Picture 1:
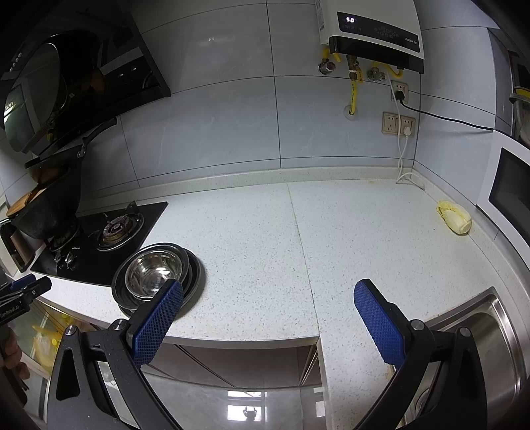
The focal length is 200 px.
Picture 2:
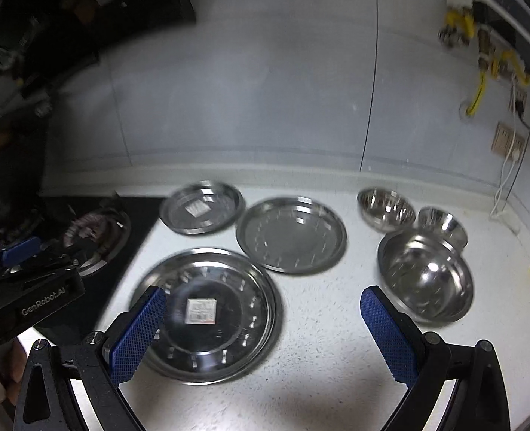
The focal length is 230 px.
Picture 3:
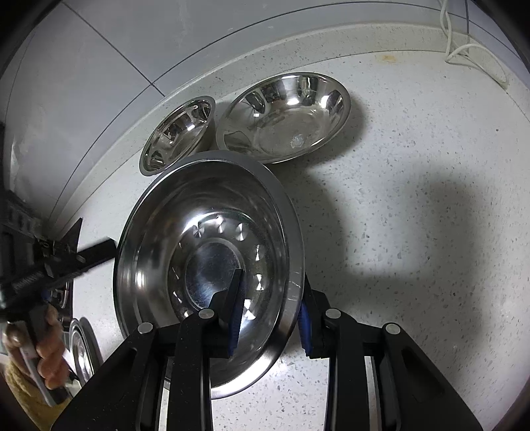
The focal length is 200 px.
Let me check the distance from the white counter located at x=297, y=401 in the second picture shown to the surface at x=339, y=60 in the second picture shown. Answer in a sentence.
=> They're about 51.9 centimetres apart.
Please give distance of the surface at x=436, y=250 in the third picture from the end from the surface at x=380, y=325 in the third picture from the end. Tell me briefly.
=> Around 46.8 centimetres.
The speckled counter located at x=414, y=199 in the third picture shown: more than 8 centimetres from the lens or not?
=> Yes.
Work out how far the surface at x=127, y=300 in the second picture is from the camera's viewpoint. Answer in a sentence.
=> The surface at x=127, y=300 in the second picture sits about 28.3 centimetres away.
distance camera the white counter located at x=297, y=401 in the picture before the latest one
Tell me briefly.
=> Maybe 18.9 centimetres.
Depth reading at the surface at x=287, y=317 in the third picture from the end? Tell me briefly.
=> About 29.4 centimetres.
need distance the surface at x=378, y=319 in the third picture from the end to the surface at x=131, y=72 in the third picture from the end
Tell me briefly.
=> About 74.5 centimetres, straight-line.
